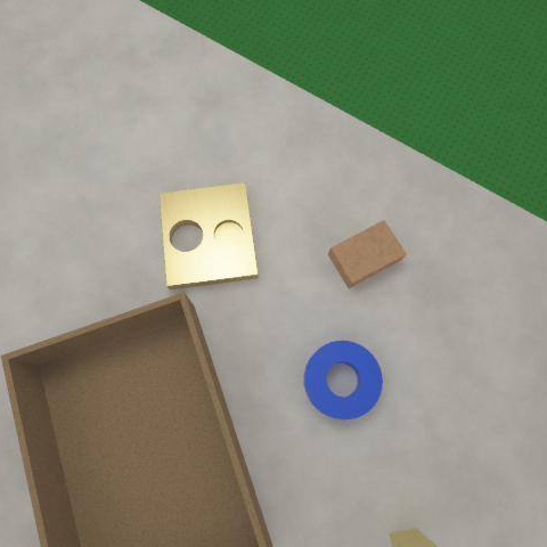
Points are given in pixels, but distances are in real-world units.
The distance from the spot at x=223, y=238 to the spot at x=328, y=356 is 15.9 centimeters.
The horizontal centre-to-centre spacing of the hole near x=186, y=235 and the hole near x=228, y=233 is 4.3 centimeters.
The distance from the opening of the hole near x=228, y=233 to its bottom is 0.8 centimeters.
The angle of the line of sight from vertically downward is 15 deg.
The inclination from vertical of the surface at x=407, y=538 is 0 deg.
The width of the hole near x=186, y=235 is 3.5 centimeters.
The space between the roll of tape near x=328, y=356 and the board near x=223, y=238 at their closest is 9.3 centimeters.
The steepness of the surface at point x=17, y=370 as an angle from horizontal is 90 deg.
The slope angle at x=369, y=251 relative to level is 0 deg.
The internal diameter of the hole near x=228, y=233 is 3.0 centimeters.
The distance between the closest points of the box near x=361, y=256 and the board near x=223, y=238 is 7.4 centimeters.
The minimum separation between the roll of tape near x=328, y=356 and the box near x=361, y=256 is 5.5 centimeters.
